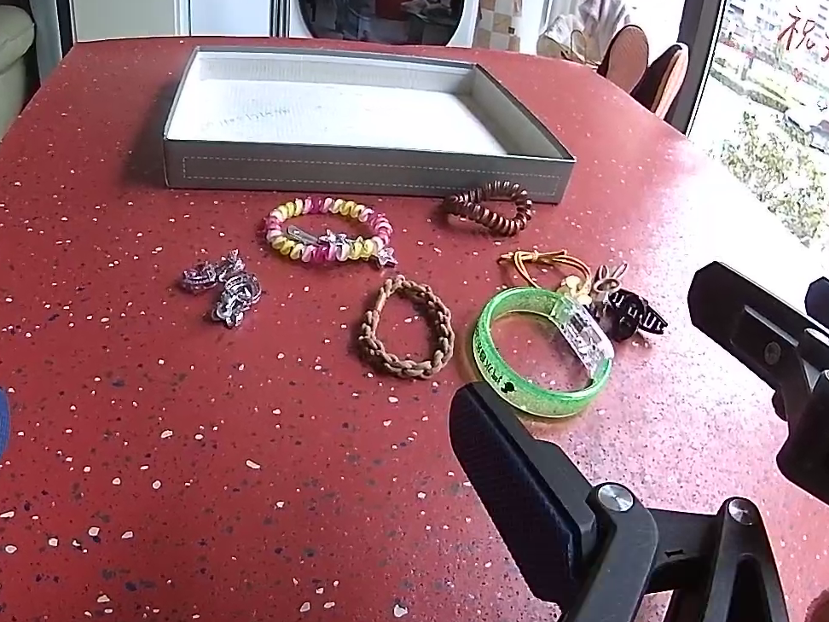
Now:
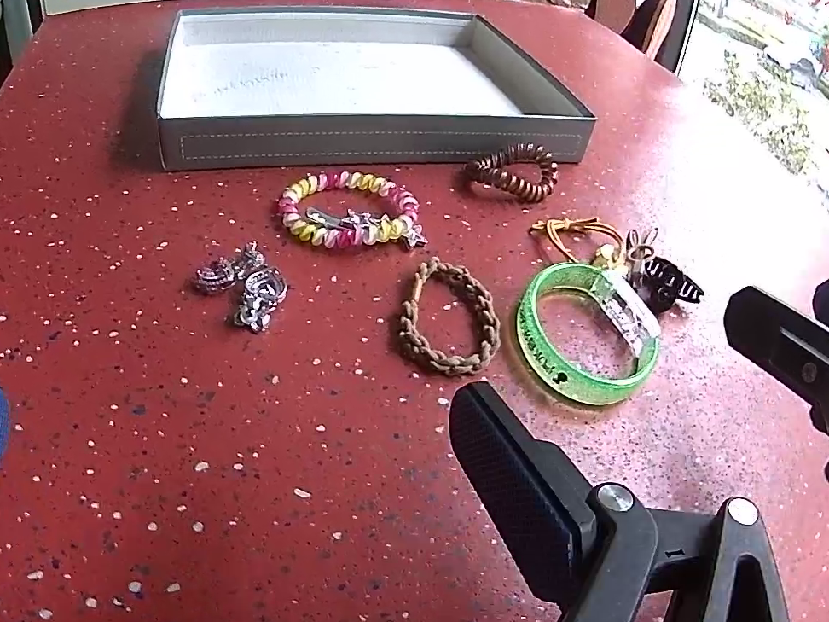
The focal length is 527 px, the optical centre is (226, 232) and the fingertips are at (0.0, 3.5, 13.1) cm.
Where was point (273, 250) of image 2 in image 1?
[255, 261]
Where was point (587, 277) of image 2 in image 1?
[547, 302]
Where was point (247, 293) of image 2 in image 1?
[226, 293]
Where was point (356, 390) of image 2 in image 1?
[313, 383]
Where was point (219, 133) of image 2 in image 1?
[218, 156]
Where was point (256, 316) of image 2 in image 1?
[230, 313]
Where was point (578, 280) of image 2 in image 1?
[538, 304]
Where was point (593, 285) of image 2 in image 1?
[552, 310]
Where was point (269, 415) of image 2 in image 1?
[232, 397]
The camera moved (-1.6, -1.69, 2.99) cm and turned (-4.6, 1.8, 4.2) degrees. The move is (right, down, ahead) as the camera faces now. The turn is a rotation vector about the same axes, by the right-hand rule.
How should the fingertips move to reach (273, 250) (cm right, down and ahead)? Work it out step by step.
Same point in image 1: (255, 261)
Lens distortion: small
Corrected for the turn = (255, 261) rotated by (4.6, -1.8, -4.2) degrees = (239, 217)
Shift in x = 239 - 273 = -34 px
Pixels from centre = 239 - 226 = 13 px
Depth = (focal length * move right - pixels from centre * move ahead) / shift = (527 * (-1.6) - 13 * 2.99) / (-34) = (-843.2 - 38.87) / (-34) = -882.07 / (-34) = 25.9 cm
Right of the camera = (x - centre x) * depth / focal length = (273 - 226) * 25.9 / 527 = 2.3 cm
Down from the camera = (y - centre y) * depth / focal length = (250 - 232) * 25.9 / 527 = 0.9 cm
Offset = (right, down, depth) - fingertips = (2.3, 0.9, 25.9) - (0.0, 3.5, 13.1) = (2.3, -2.6, 12.8) cm
If I closed now, would that point be between the fingertips? no
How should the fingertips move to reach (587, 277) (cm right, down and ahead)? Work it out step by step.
Same point in image 1: (547, 302)
Lens distortion: too large to triangulate
Estimated depth: about 21.8 cm
Right of the camera: about 18.1 cm
Down from the camera: about 2.3 cm
Offset = (right, down, depth) - fingertips = (18.1, 2.3, 21.8) - (0.0, 3.5, 13.1) = (18.1, -1.2, 8.7) cm
If I closed now, would that point be between the fingertips? no
